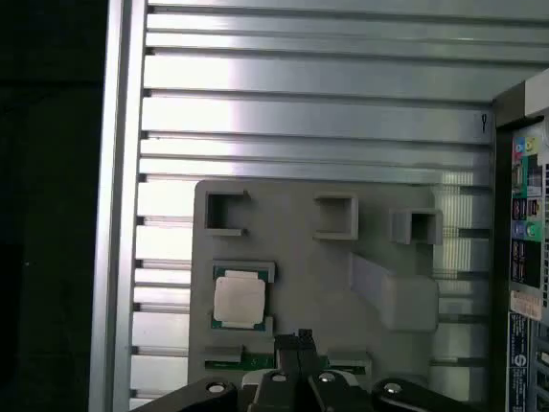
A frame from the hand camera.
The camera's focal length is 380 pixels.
How much is the distance from the spot at [382, 302] to the spot at [307, 314]? I need it in mm.
Answer: around 140 millimeters
The spot at [382, 302] or the spot at [112, 179], which one's closer?
Answer: the spot at [382, 302]
is the camera less than 3000 millimeters away from the spot at [51, 77]
Answer: yep
Which is closer to the camera if you compare the cpu seen at [240, 300] and the spot at [66, 162]?
Answer: the cpu seen at [240, 300]
What's the camera depth reading for the spot at [190, 18]? I need it in mm.
Answer: around 355 millimeters
Straight-line distance, the spot at [190, 18] to the cpu seen at [240, 300]? I need it in mm.
Answer: around 265 millimeters
